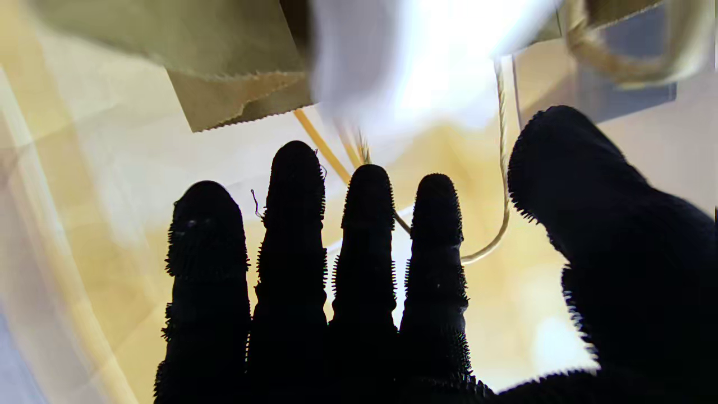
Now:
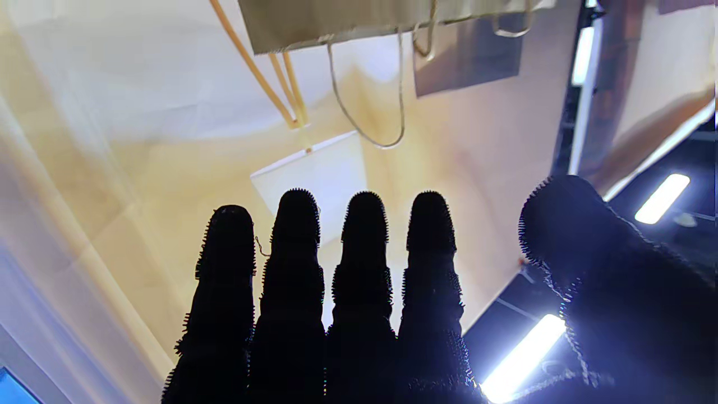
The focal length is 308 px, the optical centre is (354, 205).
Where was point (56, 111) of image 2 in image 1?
[98, 202]
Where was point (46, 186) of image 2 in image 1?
[74, 287]
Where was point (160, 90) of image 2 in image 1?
[207, 169]
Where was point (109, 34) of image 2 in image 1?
[160, 117]
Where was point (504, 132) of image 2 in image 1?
[662, 180]
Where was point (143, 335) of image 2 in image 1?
out of view
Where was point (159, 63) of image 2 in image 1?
[208, 140]
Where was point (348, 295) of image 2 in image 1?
on the gripper
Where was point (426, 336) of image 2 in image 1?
on the gripper
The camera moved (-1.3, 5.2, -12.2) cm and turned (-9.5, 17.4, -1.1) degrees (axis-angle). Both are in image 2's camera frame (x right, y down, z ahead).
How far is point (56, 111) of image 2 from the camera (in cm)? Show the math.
Same point in image 1: (98, 202)
Lens distortion: small
With the camera's turn undone = (98, 202) rotated by (9.5, -17.4, 1.1) degrees = (-132, 129)
Parallax in x = -132 - 56 = -188 px
Pixels from centre = -132 - 354 = -486 px
Depth = (focal length * move right - pixels from centre * move ahead) / parallax = (308 * (-1.3) - (-486) * (-12.2)) / (-188) = (-400.4 - 5929.2) / (-188) = -6329.6 / (-188) = 33.7 cm
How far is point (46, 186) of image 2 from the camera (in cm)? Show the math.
Same point in image 1: (74, 287)
Lens distortion: small
With the camera's turn undone = (74, 287) rotated by (9.5, -17.4, 1.1) degrees = (-155, 249)
Parallax in x = -155 - 46 = -201 px
Pixels from centre = -155 - 354 = -509 px
Depth = (focal length * move right - pixels from centre * move ahead) / parallax = (308 * (-1.3) - (-509) * (-12.2)) / (-201) = (-400.4 - 6209.8) / (-201) = -6610.2 / (-201) = 32.9 cm
